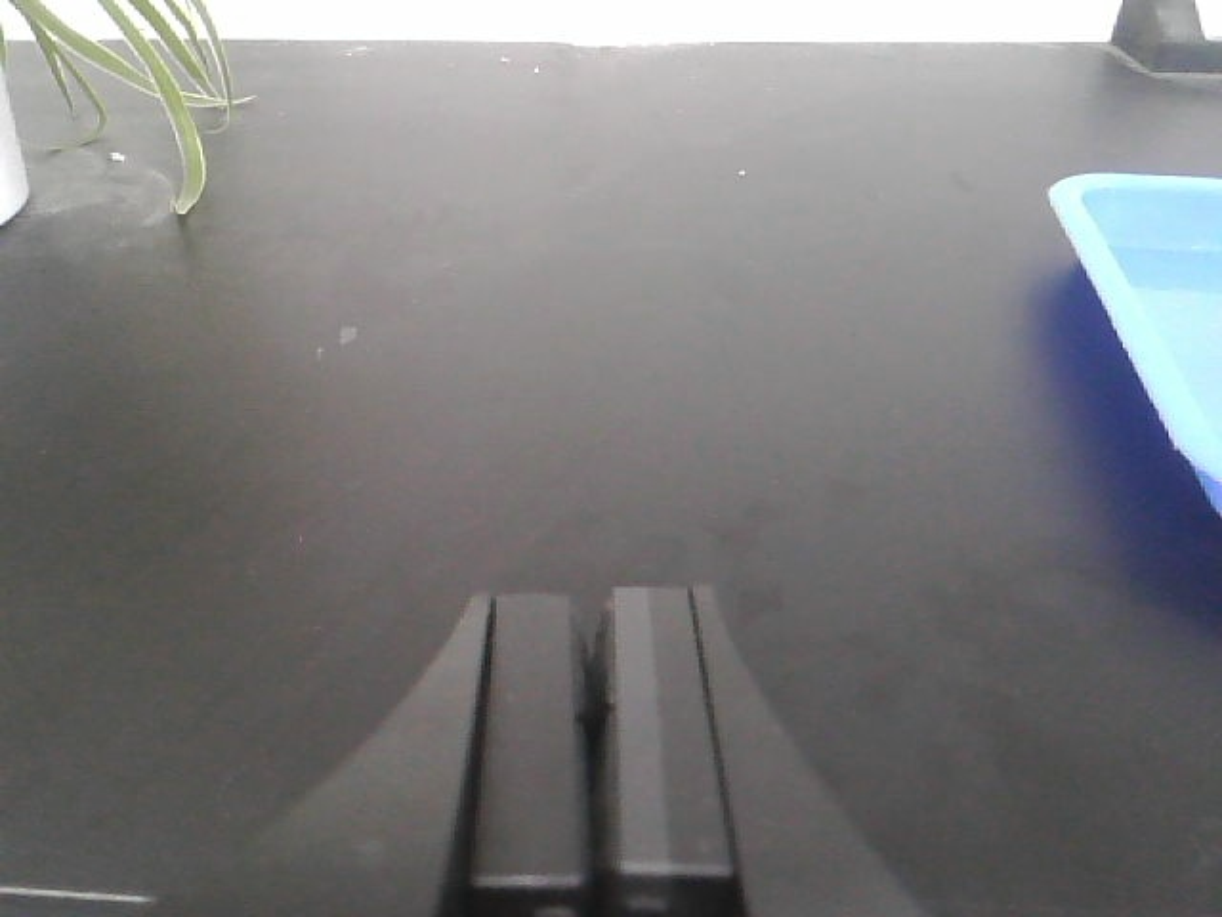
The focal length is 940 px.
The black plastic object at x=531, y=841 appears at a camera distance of 7.9 cm.
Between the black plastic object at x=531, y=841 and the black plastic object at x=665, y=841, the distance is 1.1 cm.
